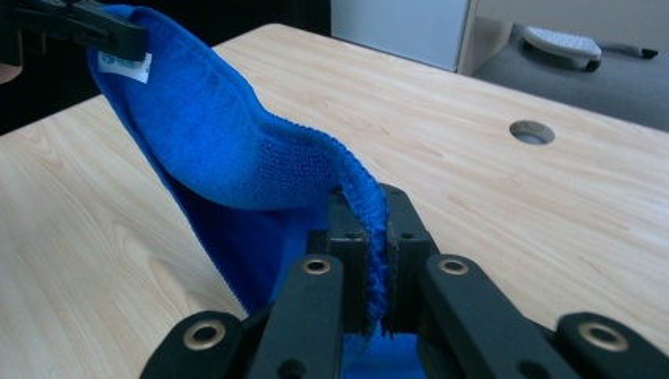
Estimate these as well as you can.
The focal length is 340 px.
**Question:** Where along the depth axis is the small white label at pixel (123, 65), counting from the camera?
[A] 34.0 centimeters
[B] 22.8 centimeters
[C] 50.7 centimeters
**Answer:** B

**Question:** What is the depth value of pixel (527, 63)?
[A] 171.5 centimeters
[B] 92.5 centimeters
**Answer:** A

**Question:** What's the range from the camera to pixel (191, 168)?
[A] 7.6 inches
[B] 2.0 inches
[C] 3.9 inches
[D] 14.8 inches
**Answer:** A

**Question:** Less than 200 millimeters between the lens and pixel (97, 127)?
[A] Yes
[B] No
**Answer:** B

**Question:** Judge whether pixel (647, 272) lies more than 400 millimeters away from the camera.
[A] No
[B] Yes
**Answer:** A

